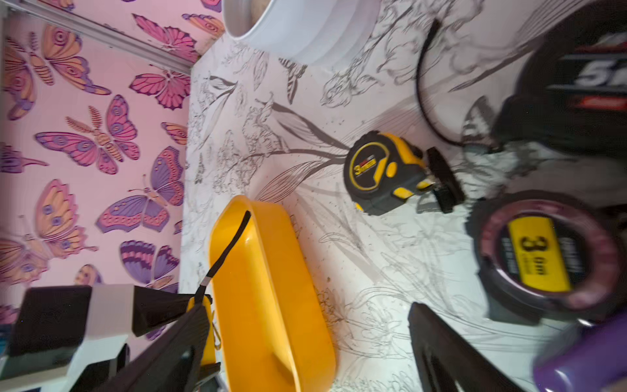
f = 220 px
Q: What is the distance between the camera and point x=377, y=37?
A: Close to 22.2 cm.
Q: What is the Euclidean distance between point x=377, y=37 and point x=535, y=37?
A: roughly 12.3 cm
Q: What's the as-the-crow-flies distance from point x=463, y=133 to point x=546, y=277?
A: I get 10.0 cm.
